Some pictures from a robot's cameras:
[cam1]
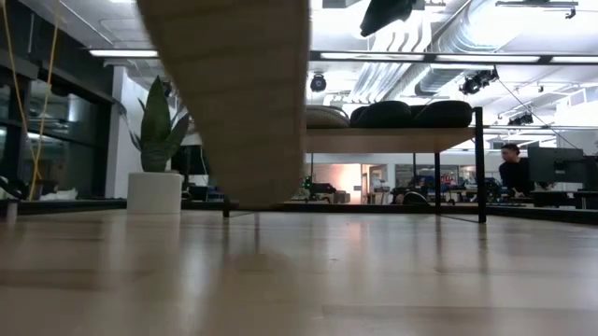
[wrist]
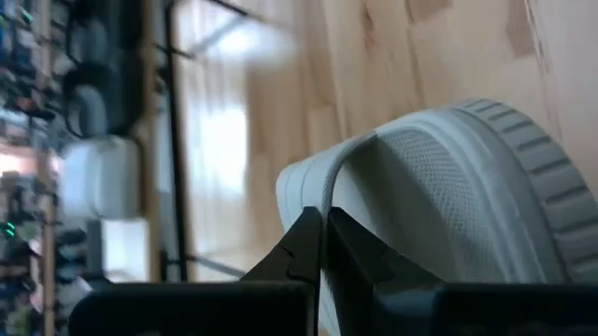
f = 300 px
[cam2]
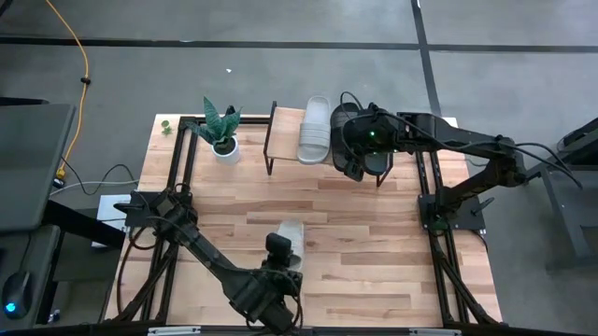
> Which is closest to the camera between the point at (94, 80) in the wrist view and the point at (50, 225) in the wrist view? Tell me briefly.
The point at (94, 80) in the wrist view, it seems.
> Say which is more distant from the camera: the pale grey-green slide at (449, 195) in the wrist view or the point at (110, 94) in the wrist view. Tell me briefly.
The point at (110, 94) in the wrist view, I'd say.
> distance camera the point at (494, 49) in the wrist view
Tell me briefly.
Somewhere near 0.225m.
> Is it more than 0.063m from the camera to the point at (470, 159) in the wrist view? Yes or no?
yes
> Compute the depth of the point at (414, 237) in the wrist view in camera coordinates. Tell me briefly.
Around 0.126m.
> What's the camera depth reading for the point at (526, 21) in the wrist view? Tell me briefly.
Depth: 0.211m.
